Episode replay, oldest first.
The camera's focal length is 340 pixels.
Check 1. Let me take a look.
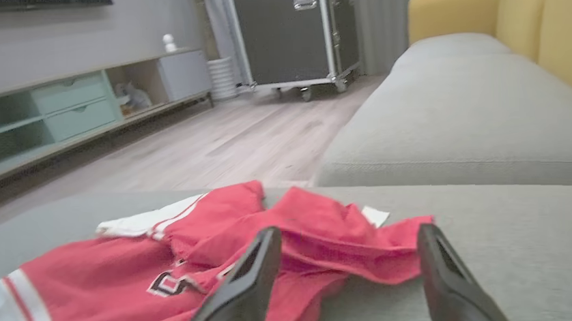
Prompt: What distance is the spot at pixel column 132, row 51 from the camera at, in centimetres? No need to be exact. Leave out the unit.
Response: 297

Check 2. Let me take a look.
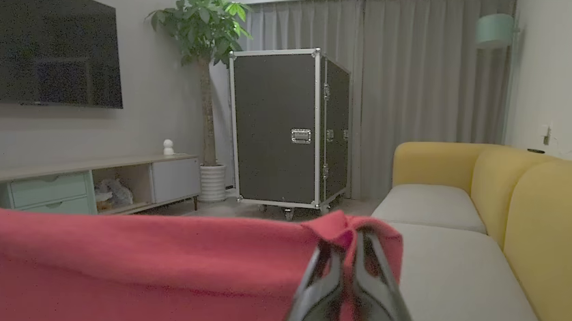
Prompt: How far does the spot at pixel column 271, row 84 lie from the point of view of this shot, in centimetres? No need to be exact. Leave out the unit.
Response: 271

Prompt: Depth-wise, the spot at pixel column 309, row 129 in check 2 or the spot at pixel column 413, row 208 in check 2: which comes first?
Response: spot at pixel column 413, row 208 in check 2

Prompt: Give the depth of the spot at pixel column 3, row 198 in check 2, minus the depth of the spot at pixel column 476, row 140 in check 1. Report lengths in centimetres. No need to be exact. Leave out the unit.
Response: 139

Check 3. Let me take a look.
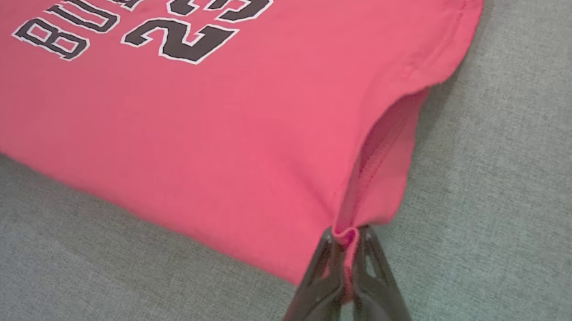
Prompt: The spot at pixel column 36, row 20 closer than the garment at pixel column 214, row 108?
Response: No.

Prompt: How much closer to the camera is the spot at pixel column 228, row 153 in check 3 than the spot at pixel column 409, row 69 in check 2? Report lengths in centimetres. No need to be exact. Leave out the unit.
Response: 318

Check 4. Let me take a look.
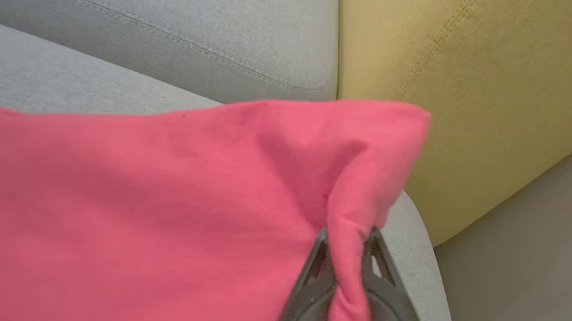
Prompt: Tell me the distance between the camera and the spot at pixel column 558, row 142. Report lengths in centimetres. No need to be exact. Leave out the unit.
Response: 41

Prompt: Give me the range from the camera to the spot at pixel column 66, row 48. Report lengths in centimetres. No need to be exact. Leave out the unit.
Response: 34

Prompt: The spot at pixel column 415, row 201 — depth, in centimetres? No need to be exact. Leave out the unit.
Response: 50

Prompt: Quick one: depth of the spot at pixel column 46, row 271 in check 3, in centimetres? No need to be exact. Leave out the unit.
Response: 22

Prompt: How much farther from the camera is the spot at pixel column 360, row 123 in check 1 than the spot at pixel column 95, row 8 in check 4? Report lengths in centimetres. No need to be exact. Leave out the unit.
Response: 30

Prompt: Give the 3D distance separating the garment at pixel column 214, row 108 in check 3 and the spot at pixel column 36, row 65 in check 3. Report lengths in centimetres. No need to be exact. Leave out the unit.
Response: 14

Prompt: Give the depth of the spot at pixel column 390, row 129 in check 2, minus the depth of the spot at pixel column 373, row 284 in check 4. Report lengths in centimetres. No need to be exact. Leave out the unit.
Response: 339

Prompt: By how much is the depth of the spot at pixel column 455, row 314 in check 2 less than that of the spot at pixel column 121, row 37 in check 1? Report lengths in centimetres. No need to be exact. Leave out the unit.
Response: 223

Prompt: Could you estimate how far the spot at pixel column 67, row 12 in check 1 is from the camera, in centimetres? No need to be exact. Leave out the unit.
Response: 253

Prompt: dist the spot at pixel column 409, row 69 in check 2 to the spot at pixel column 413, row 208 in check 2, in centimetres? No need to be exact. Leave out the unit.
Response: 210

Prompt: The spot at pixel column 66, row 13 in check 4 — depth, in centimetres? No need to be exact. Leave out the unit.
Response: 44

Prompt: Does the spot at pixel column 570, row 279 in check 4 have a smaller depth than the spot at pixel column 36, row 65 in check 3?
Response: No.

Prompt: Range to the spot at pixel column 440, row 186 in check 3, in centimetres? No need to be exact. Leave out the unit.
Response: 17

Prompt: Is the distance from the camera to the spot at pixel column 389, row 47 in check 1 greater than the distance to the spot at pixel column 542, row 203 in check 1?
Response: Yes.

